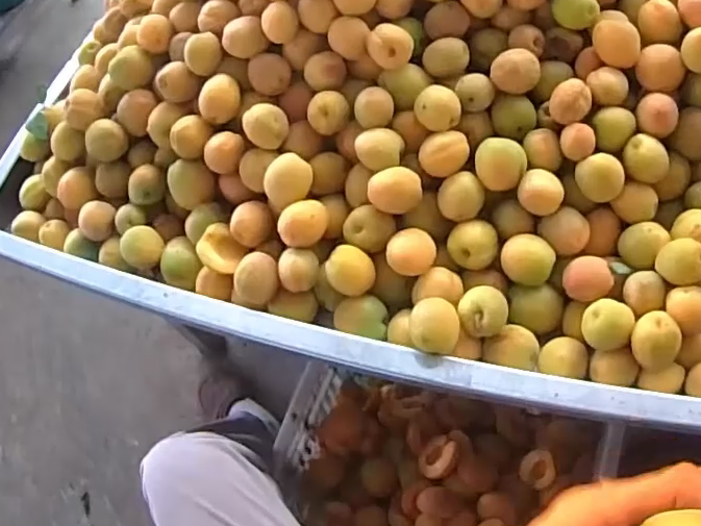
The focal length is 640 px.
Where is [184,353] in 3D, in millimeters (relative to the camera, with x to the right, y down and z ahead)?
(-287, 156, 1063)

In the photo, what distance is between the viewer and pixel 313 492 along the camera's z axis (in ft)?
2.384

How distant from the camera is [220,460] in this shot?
0.535 m

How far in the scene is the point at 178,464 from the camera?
0.523 metres

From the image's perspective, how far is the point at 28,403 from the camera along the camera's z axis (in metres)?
1.041

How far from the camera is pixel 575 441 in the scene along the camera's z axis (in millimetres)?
706

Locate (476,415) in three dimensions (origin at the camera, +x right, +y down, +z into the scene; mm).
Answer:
(144, 182, 733)

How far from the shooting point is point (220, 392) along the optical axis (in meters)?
0.958

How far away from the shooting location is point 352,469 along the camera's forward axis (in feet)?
2.330

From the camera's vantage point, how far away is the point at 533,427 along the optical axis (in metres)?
0.735

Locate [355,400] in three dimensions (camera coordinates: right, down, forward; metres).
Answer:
(0.003, 0.168, 0.775)

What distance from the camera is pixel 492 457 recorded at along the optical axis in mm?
704
